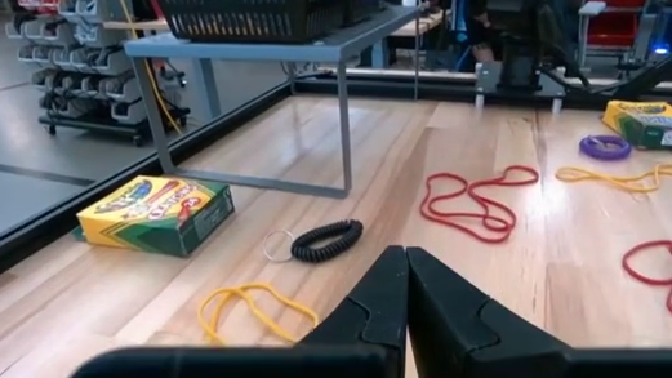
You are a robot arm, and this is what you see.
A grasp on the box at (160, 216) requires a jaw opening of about 10.6 centimeters.
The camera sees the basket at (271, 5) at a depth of 31.8 centimeters.
